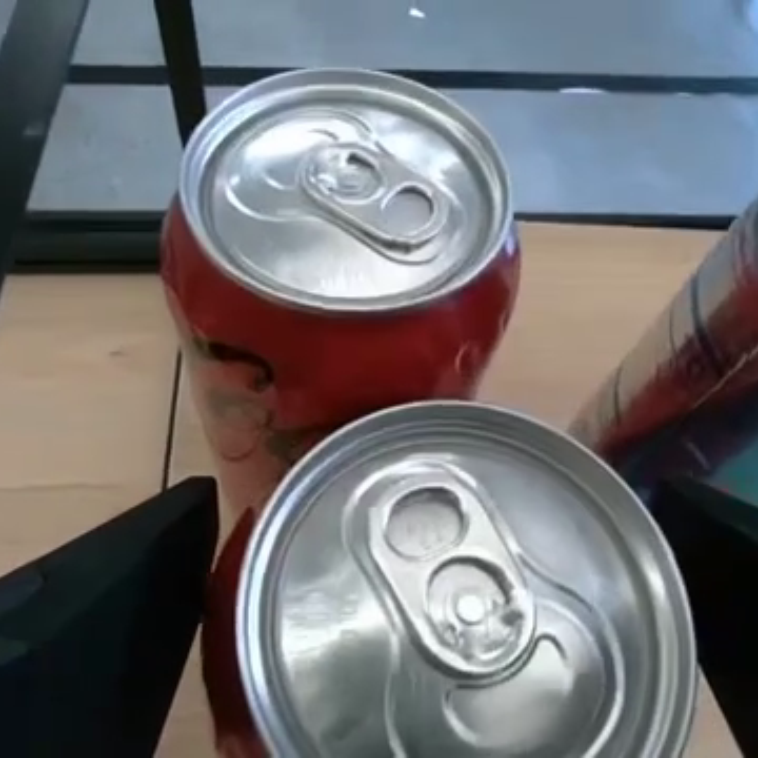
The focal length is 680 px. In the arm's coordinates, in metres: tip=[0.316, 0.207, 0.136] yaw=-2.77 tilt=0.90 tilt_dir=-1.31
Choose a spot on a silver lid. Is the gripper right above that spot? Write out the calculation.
Silver lid: at (464, 613)
Where the gripper would land: (427, 505)
Offset right in the image ≈ -0.003 m
Offset up in the image ≈ -0.024 m
Image right, in the arm's axes = (cos(yaw), sin(yaw)) = (cos(-2.77), sin(-2.77)) = (-0.932, -0.363)
Image up, in the arm's axes = (-sin(yaw), cos(yaw)) = (0.363, -0.932)
Move = offset right * image right + offset up * image up = -0.003 * (-0.932, -0.363) + (-0.024) * (0.363, -0.932) = (-0.006, 0.023) m
Target = tip + move = (0.316, 0.207) + (-0.006, 0.023) = (0.310, 0.230) m
Length of the move = sqrt((-0.006)^2 + 0.023^2) = 0.024 m
Lined up (within 0.02 m)? 0.024 >= 0.02, so no
